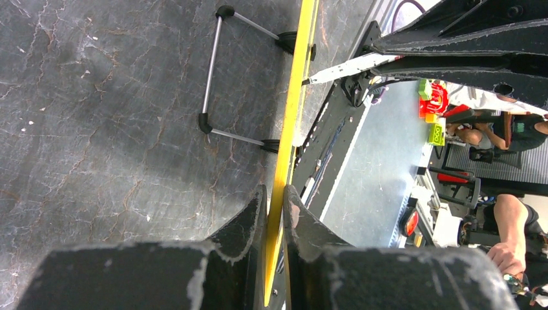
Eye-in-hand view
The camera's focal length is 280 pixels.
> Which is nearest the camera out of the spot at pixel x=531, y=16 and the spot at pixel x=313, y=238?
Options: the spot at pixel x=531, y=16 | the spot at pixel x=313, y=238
the spot at pixel x=313, y=238
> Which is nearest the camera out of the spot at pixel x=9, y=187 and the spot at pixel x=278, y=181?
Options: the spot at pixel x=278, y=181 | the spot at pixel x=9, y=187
the spot at pixel x=278, y=181
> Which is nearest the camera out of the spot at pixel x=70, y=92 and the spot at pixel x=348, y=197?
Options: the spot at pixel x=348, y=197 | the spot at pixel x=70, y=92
the spot at pixel x=70, y=92
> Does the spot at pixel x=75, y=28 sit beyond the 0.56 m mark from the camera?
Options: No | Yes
No
